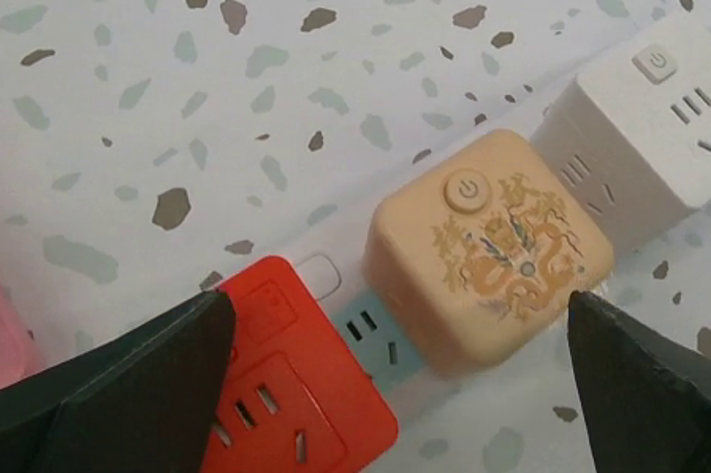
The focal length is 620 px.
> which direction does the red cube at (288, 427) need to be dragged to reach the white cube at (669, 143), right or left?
Right
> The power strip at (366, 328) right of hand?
No
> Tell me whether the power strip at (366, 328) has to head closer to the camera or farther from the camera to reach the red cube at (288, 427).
Closer
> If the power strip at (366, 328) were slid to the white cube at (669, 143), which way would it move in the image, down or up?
Up
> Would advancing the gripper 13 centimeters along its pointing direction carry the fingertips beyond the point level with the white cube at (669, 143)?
Yes
